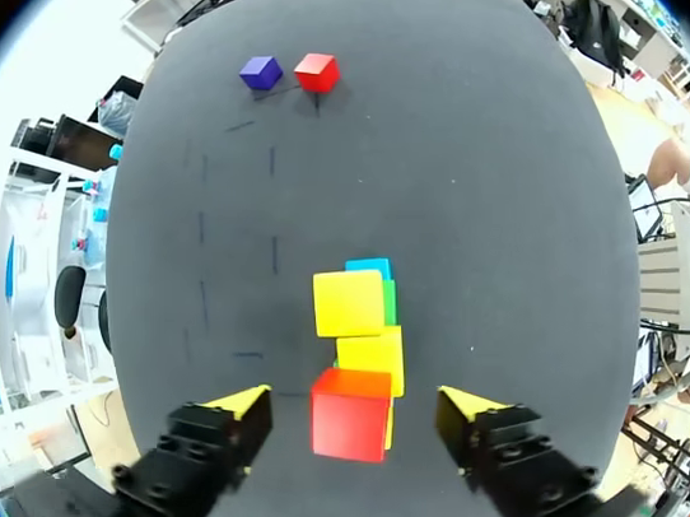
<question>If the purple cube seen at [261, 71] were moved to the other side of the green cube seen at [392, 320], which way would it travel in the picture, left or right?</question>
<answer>right</answer>
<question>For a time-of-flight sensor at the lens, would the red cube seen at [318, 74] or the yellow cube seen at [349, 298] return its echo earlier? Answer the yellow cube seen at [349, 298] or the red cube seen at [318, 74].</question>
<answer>the yellow cube</answer>
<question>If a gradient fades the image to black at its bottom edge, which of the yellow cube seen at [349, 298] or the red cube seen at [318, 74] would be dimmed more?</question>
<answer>the yellow cube</answer>
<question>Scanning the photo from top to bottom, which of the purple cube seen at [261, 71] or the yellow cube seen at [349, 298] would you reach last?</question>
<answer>the yellow cube</answer>
